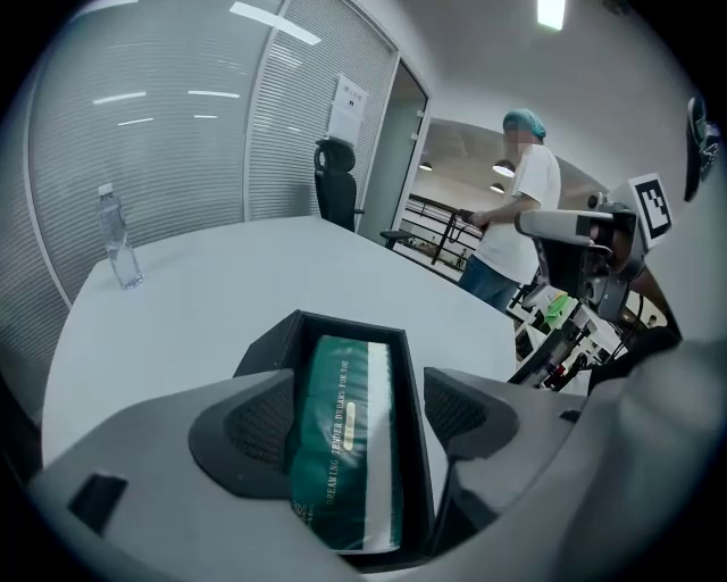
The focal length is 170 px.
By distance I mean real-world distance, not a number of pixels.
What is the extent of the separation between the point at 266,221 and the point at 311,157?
64.6cm

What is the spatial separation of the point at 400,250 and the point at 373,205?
39.85 inches

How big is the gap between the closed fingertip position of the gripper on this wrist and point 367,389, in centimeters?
3.2

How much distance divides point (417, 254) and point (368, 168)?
5.761 feet

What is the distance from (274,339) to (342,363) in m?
0.080

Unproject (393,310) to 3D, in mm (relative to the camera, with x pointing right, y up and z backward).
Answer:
(71, -47, -367)

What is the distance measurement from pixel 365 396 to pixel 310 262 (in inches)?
15.67

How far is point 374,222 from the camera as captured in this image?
7.340 feet

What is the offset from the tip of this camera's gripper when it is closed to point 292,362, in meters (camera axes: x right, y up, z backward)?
(-0.072, -0.014, -0.037)

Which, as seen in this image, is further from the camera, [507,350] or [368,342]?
[507,350]

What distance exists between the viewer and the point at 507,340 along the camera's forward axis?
35.6 cm

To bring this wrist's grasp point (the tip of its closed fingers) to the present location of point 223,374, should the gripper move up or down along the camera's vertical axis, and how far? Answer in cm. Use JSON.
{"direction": "down", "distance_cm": 5.9}

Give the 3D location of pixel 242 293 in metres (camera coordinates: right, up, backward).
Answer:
(-0.235, -0.009, -0.302)

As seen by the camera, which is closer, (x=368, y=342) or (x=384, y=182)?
(x=368, y=342)

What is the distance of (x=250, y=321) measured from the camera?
0.258 m

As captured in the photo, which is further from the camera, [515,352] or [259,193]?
[259,193]

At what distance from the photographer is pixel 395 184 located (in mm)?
2052

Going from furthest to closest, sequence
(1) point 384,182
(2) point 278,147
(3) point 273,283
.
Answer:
(1) point 384,182, (2) point 278,147, (3) point 273,283

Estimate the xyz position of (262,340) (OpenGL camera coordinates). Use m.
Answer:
(-0.121, -0.063, -0.191)

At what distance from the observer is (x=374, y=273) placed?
48.4 centimetres

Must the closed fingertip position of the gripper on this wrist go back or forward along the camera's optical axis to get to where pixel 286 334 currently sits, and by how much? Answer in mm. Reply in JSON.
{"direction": "forward", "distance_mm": 45}

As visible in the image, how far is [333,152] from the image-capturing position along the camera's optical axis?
75.0cm

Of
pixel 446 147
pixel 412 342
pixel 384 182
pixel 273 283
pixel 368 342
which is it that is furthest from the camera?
pixel 446 147

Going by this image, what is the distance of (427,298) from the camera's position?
437 millimetres

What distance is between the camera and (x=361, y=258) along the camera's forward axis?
1.799 feet

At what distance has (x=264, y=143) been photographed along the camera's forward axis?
2.241ft

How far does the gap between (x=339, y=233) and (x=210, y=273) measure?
1.649 ft
